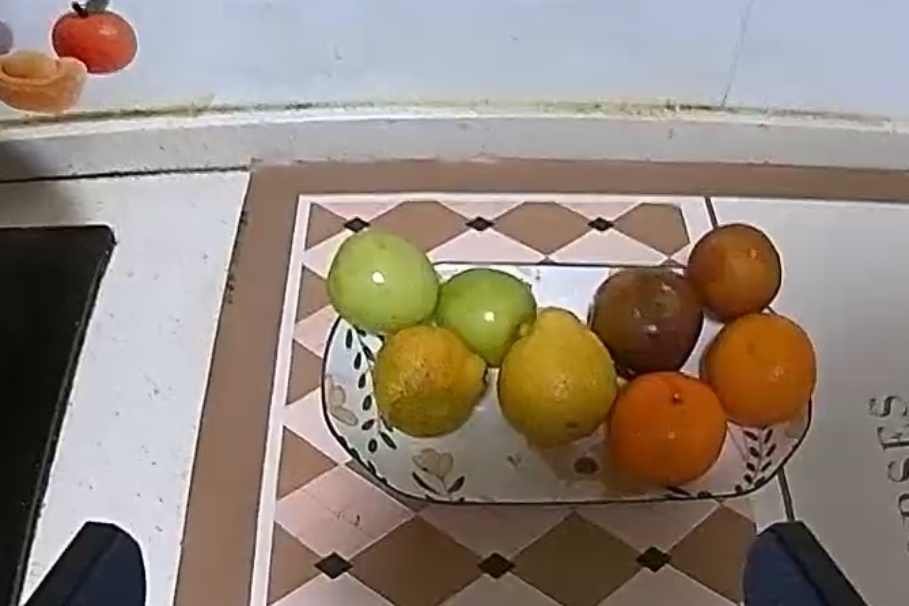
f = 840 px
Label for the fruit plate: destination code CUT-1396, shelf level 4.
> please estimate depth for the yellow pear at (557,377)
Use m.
Approximately 0.411 metres.
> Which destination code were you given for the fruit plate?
The destination code for the fruit plate is CUT-1396.
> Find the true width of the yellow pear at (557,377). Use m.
Approximately 0.062 metres.
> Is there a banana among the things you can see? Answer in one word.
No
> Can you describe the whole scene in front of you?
I'm looking down at a counter where a white plate with a leafy design holds a group of round fruits in green, yellow, orange and dark red-brown. The plate sits on a brown and pink mat with a diamond pattern. A black panel is at the left, and a pale wall with colourful stickers is behind.
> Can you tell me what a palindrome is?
A palindrome is a word or phrase that reads the same forwards and backwards, such as 'level'.
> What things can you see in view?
I can see green, yellow, orange and dark red-brown fruits, a decorated plate, a diamond-patterned mat, a black panel, wall stickers and the tips of my gripper.
